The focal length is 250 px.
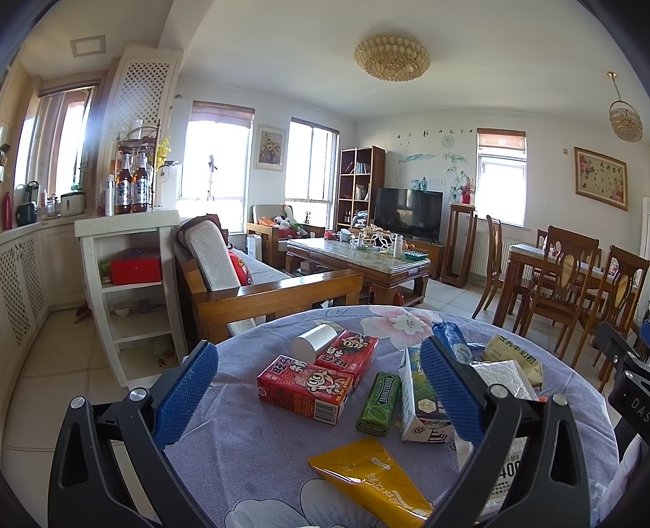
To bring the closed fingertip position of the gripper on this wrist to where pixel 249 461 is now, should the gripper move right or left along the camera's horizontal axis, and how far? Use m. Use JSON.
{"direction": "left", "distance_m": 0.057}

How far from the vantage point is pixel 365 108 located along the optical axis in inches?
146.03

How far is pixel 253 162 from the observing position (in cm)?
344.2

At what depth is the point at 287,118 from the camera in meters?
3.547

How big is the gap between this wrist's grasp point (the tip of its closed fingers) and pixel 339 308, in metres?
0.333

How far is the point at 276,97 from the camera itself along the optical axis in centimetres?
329.1

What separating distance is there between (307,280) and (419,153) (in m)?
3.656

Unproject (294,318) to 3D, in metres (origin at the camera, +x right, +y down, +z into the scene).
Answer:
(-0.041, 0.075, 0.410)

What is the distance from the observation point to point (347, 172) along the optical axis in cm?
448.6

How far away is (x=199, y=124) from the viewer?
2731 mm

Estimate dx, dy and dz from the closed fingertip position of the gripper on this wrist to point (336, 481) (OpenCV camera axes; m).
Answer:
(0.014, 0.127, 0.014)

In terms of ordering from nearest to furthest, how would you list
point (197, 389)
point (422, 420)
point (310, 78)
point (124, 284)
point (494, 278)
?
point (197, 389), point (422, 420), point (124, 284), point (494, 278), point (310, 78)

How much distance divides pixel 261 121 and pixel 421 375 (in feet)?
13.291

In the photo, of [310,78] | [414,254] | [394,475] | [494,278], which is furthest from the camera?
[310,78]

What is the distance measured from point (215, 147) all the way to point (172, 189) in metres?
0.863

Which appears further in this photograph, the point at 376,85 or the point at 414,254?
the point at 376,85

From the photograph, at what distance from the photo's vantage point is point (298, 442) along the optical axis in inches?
7.27

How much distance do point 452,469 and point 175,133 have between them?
3249 mm

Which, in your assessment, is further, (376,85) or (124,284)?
(376,85)

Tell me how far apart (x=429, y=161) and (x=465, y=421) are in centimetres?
431.9

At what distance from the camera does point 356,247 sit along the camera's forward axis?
2.640m

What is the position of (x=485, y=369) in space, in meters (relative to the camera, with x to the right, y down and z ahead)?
(0.172, 0.101, 0.204)

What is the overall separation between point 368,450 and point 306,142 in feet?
14.800

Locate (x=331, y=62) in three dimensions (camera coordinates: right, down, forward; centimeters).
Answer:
(14.5, -254.4, 223.6)

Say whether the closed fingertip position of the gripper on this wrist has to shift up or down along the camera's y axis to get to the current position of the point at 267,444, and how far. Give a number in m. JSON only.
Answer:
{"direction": "down", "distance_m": 0.115}

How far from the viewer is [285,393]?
0.220 meters
